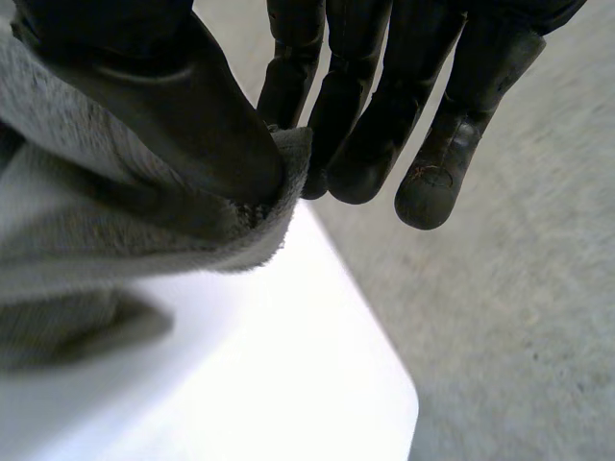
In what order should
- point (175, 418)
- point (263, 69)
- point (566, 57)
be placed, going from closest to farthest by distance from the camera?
1. point (175, 418)
2. point (566, 57)
3. point (263, 69)

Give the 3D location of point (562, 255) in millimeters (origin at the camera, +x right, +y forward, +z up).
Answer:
(387, 562, -43)

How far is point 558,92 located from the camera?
0.52m

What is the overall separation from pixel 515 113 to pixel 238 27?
50.5 cm

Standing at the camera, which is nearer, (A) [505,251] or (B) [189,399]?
(B) [189,399]

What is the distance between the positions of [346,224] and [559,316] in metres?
0.37

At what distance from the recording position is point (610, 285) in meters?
0.55

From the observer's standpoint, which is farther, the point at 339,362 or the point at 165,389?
the point at 339,362

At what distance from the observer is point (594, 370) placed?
576mm

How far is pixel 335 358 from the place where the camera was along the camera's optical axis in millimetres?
539

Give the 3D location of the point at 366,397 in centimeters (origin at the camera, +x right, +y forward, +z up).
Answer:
(9.3, 56.3, -25.4)

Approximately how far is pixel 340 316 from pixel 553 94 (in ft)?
1.46

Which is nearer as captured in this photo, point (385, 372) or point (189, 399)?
point (189, 399)

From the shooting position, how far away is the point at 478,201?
23.45 inches

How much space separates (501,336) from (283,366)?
0.38 meters

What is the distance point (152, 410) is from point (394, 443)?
1.300 feet

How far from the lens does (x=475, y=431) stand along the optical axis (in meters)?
0.67

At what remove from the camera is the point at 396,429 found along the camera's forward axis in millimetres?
590

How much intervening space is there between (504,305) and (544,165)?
228 millimetres

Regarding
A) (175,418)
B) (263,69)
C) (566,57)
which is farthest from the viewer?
(263,69)

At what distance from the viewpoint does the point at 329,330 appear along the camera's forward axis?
0.56 meters

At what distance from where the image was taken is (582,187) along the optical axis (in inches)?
21.03

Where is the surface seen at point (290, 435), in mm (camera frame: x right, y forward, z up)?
(-15, 432, -239)
